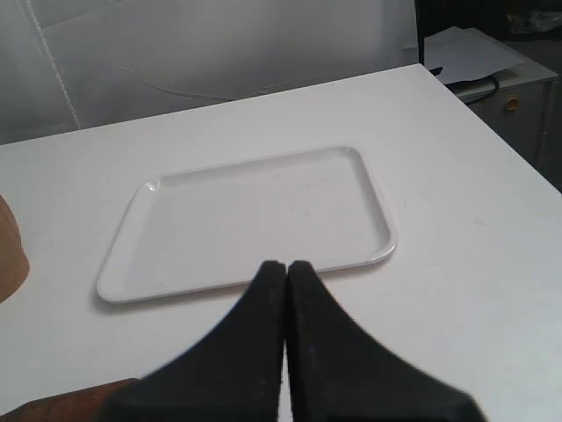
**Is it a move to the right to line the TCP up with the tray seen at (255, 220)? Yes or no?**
No.

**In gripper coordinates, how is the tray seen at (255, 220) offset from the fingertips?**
2.2 cm left, 10.6 cm down, 30.3 cm forward.

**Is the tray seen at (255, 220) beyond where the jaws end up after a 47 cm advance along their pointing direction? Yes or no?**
No.

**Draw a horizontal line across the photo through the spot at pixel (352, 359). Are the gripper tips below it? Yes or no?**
No.

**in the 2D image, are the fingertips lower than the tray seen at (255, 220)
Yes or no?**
Yes.

